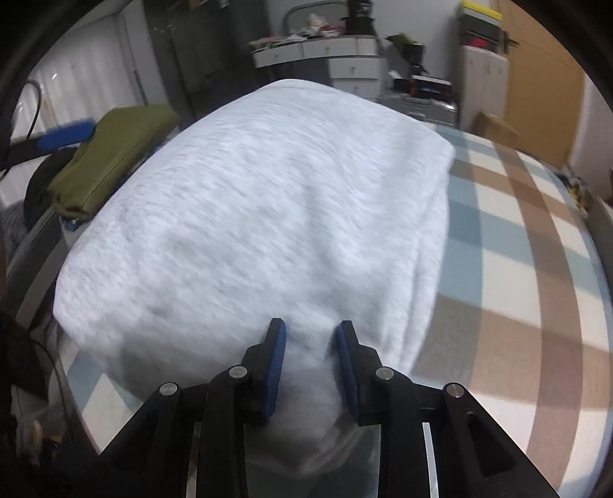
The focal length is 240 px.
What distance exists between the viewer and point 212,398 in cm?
6.1

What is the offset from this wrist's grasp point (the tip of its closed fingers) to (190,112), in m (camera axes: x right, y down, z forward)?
(-1.348, -1.717, 1.843)

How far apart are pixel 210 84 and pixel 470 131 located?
221.1 centimetres

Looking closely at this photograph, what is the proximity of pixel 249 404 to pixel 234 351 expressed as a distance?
0.120 ft

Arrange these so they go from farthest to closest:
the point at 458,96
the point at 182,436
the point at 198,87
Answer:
the point at 198,87 > the point at 458,96 > the point at 182,436

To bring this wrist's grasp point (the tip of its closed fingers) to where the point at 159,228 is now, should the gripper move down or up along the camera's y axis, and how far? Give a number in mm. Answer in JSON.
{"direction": "up", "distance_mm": 55}

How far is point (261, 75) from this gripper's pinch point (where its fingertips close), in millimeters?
2120

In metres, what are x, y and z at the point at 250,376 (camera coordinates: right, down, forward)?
(-0.021, 0.039, 0.073)

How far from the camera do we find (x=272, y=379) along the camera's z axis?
0.078m

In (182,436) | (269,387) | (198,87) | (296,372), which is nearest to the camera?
(182,436)

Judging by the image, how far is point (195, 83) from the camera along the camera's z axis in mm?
1640

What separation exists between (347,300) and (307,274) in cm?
2.4

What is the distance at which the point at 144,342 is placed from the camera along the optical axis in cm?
8.9

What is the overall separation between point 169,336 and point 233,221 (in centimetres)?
6.6

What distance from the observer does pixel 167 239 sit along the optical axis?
0.103 meters

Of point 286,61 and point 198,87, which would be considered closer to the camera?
point 286,61

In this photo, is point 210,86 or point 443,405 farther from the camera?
point 210,86

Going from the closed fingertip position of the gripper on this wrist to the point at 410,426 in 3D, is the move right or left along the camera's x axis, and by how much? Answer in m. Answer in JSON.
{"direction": "right", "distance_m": 0.026}

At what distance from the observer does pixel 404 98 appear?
3.364 feet

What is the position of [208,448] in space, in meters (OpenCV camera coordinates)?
(-0.026, 0.047, 0.042)

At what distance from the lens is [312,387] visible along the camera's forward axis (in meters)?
0.092

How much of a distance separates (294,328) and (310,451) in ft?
0.191

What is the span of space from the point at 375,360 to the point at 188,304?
0.086m

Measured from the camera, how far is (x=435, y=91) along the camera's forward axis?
911mm

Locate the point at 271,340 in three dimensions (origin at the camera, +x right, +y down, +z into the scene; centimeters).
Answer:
(-1.6, 3.1, 9.2)

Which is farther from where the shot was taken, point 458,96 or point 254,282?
point 458,96

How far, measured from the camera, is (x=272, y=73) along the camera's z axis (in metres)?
1.471
